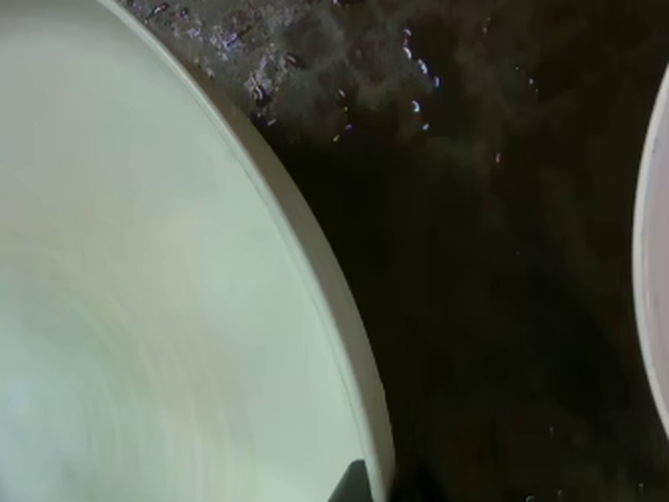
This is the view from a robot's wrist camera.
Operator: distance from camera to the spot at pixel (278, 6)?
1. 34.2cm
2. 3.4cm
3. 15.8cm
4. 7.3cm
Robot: 3.
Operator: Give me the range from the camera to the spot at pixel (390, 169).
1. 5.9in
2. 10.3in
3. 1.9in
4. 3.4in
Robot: 1.
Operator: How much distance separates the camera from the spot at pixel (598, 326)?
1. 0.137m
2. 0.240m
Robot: 1.
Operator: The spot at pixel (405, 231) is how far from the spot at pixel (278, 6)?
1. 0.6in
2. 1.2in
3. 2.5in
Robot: 3.
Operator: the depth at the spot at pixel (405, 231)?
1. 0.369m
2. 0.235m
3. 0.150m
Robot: 3.
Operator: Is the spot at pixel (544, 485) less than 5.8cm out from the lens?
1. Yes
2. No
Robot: 2.
